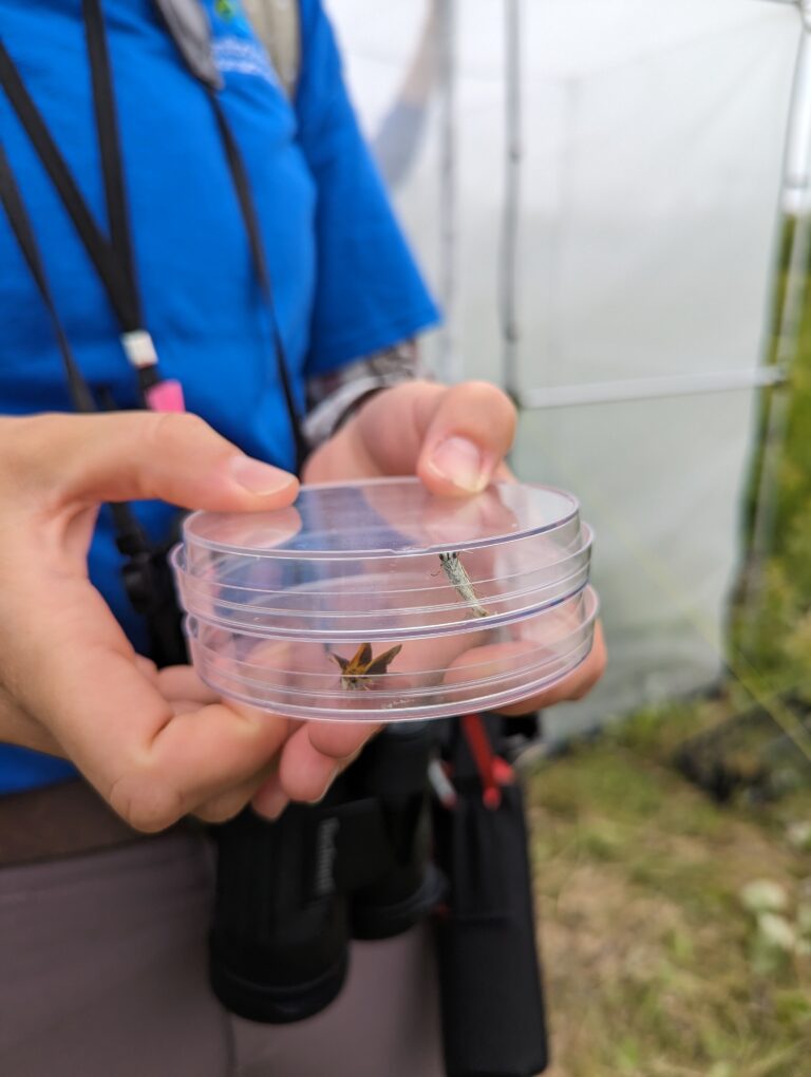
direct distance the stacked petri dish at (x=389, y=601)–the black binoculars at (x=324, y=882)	0.099m
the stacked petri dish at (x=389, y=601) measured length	0.101m
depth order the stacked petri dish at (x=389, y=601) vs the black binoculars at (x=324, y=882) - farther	the black binoculars
